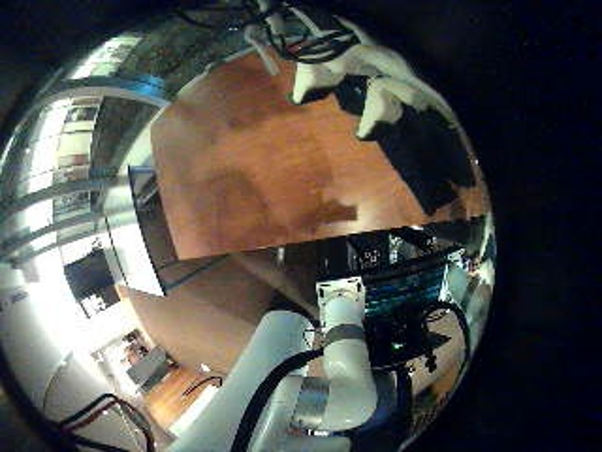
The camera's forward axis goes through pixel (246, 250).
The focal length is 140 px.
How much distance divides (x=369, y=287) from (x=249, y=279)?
108.4cm

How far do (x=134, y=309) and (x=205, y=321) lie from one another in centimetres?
417.8

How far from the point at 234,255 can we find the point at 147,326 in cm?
484.4

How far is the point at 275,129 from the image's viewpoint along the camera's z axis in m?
0.247

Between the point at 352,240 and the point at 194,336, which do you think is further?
the point at 194,336

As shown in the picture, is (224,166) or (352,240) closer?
(224,166)

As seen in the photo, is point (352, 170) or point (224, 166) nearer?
point (352, 170)

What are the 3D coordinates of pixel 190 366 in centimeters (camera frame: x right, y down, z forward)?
(-155.2, 334.0, 317.4)

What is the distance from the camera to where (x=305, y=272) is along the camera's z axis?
1054 mm

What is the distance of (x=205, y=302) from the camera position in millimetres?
1742

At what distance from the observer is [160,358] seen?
366.0cm

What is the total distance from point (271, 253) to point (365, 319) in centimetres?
86.3

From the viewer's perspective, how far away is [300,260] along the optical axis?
41.35 inches

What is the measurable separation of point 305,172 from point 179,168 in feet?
1.251

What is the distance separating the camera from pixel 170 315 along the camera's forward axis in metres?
2.459

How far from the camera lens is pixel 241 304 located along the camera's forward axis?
1.464 m

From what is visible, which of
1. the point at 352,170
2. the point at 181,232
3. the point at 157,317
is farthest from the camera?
the point at 157,317

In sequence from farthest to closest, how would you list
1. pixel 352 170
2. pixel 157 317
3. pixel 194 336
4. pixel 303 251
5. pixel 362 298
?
pixel 157 317
pixel 194 336
pixel 303 251
pixel 362 298
pixel 352 170

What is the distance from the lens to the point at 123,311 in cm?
469.5

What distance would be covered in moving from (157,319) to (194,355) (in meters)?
1.296

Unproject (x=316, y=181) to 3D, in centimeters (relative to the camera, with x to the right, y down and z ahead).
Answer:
(14.8, -14.2, 25.1)

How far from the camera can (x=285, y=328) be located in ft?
3.040

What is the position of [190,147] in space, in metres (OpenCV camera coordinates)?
(-0.164, -0.316, 0.354)
